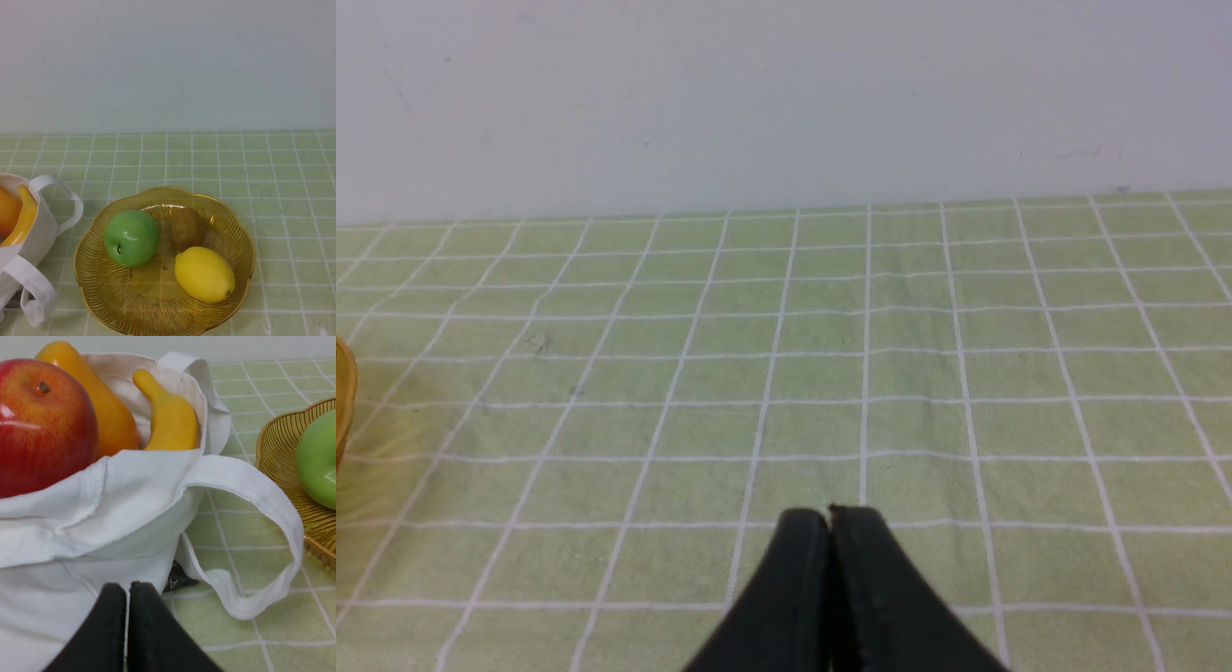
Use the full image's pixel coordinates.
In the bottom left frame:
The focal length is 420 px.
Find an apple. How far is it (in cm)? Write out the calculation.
Location: (23, 427)
Edge pixels: (4, 361), (38, 490)
Size in pixels = sqrt((38 - 4)^2 + (490 - 361)^2) = 133 px
True size ≈ 6.8 cm
Depth = focal length * true size / size in pixels = 420 * 6.8 / 133 = 21.5 cm
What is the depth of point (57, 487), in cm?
20.8
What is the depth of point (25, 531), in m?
0.212
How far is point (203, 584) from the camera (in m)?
0.289
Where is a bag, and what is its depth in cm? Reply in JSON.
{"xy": [41, 545], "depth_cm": 20.9}
